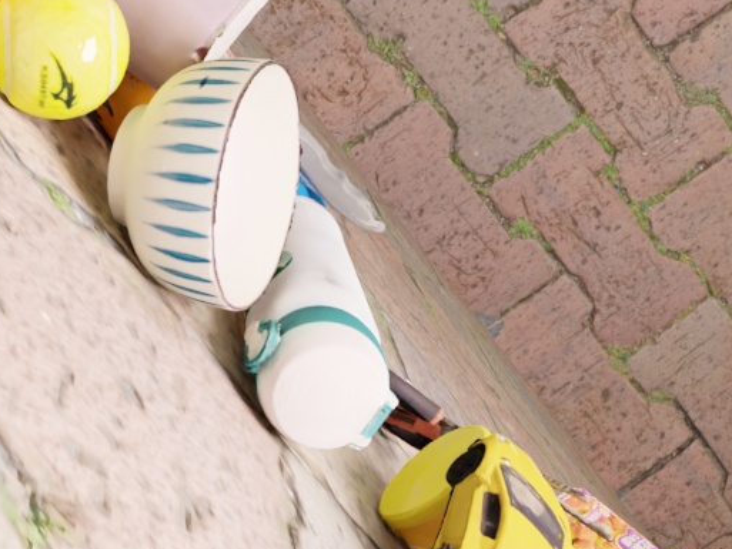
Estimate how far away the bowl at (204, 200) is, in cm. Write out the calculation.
Opposite edges: (223, 58), (223, 309)
Real span across the line of sight: about 11.7 cm
Span in the image = 309 - 58 = 251 px
Focal length: about 1310 px
Distance from the camera = focal length * real span / span in the image = 1310 * 11.7 / 251 = 61.1 cm
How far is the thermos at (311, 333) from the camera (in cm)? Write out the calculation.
Opposite edges: (296, 196), (381, 426)
Real span across the line of sight: about 12.9 cm
Span in the image = sqrt((381 - 296)^2 + (426 - 196)^2) = 245 px
Distance from the camera = focal length * real span / span in the image = 1310 * 12.9 / 245 = 69.0 cm
